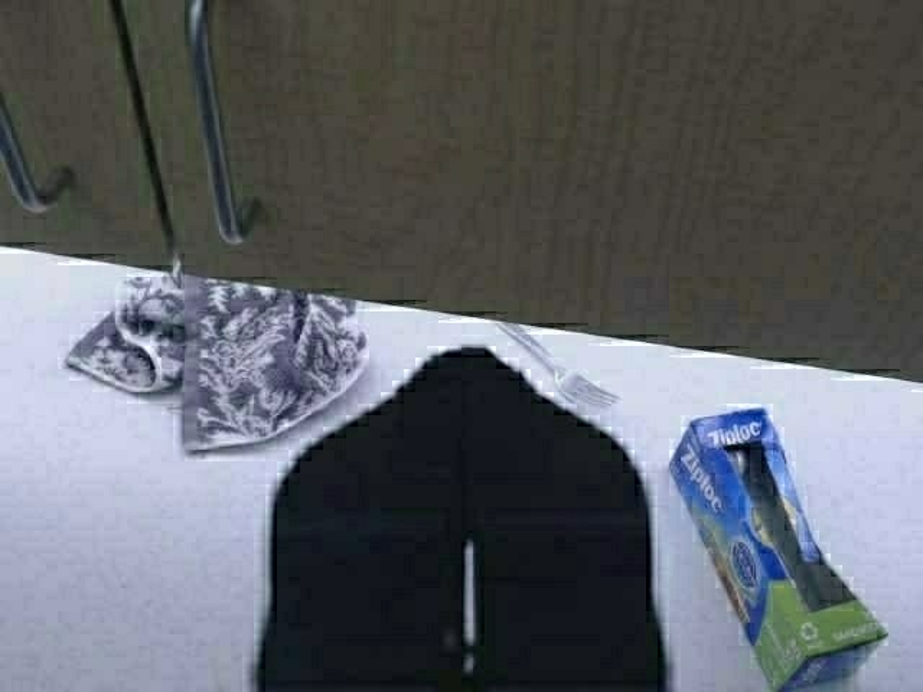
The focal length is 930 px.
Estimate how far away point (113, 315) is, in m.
0.74
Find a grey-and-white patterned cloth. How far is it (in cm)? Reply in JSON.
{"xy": [257, 356], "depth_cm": 71.1}
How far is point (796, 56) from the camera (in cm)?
28.3
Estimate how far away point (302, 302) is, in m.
0.72
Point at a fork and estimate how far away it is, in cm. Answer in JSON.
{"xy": [571, 382], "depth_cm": 75.0}
